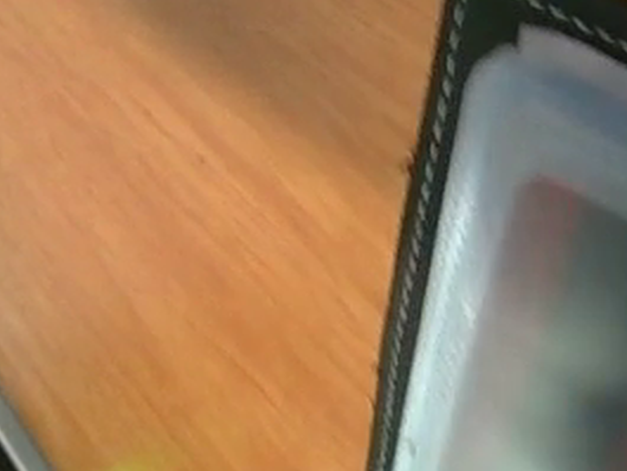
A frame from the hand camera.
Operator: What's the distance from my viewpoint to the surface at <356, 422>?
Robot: 16.3 cm.
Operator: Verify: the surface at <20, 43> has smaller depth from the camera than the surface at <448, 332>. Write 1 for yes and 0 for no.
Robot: 0
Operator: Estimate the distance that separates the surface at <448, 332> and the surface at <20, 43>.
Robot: 14.7 cm.
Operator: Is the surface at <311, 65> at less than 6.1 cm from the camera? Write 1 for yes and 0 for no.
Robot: 0
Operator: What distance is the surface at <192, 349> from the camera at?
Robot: 20.7 cm.
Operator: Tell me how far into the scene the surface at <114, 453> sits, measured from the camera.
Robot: 28.3 cm.
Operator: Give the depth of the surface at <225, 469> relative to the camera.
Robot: 21.6 cm.
